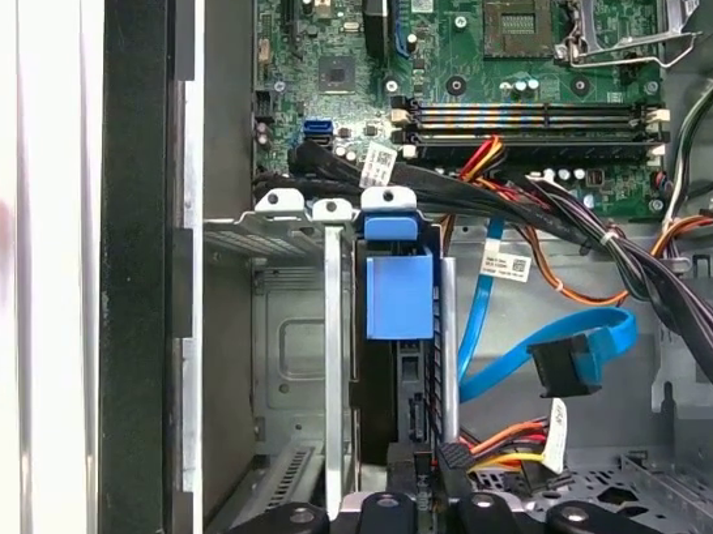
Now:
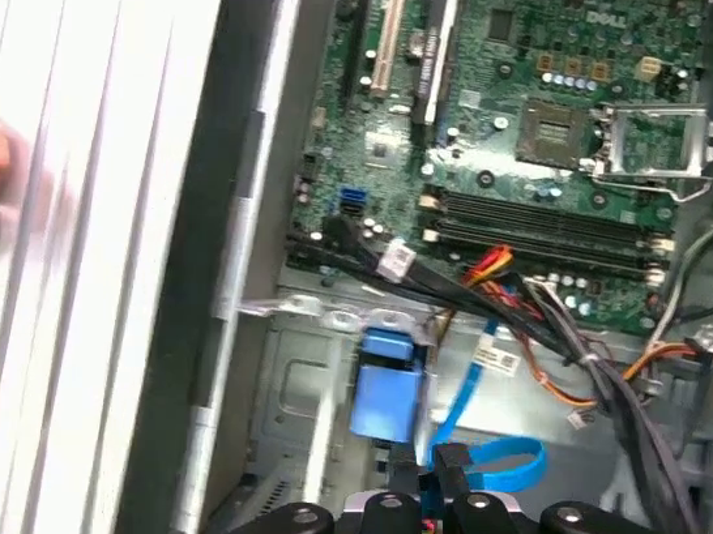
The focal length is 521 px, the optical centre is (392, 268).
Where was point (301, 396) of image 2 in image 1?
[303, 359]
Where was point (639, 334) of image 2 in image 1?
[649, 221]
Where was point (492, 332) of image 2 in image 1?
[498, 235]
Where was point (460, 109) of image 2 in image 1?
[414, 15]
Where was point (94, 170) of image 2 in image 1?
[26, 159]
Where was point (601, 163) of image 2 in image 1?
[575, 46]
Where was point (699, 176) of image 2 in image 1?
[681, 35]
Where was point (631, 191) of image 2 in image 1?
[612, 69]
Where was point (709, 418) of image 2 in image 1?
out of view
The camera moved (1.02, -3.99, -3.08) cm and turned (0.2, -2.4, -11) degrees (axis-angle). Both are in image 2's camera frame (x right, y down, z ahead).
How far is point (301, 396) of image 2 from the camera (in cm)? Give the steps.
Match in image 1: (303, 359)
Lens distortion: small
Corrected for the turn = (303, 359) rotated by (-0.2, 2.4, 11) degrees = (309, 344)
Shift in y = 344 - 396 = -52 px
Pixels from centre = 344 - 268 = 76 px
Depth = (focal length · move down - pixels from centre · move ahead) / shift = (521 · (-3.99) - 76 · (-3.08)) / (-52) = (-2078.79 - (-234.08)) / (-52) = -1844.71 / (-52) = 35.5 cm
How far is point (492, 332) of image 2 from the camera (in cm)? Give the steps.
Match in image 1: (498, 235)
Lens distortion: small
Corrected for the turn = (498, 235) rotated by (-0.2, 2.4, 11) degrees = (525, 260)
Shift in y = 260 - 332 = -72 px
Pixels from centre = 260 - 268 = -8 px
Depth = (focal length · move down - pixels from centre · move ahead) / shift = (521 · (-3.99) - (-8) · (-3.08)) / (-72) = (-2078.79 - 24.64) / (-72) = -2103.43 / (-72) = 29.2 cm
